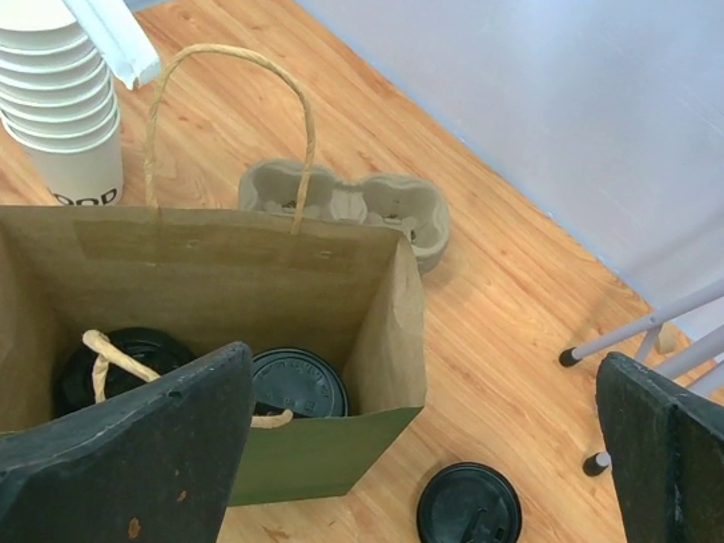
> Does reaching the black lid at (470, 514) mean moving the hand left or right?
right
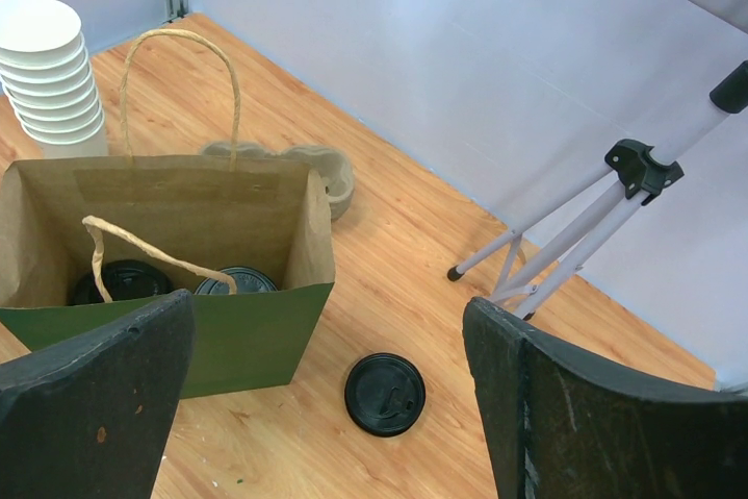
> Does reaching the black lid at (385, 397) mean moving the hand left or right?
right
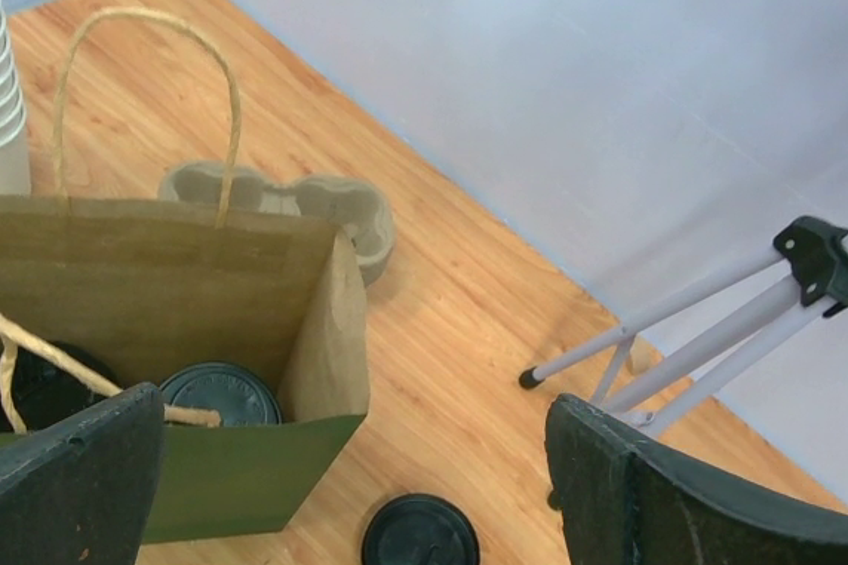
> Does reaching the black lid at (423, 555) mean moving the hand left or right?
right
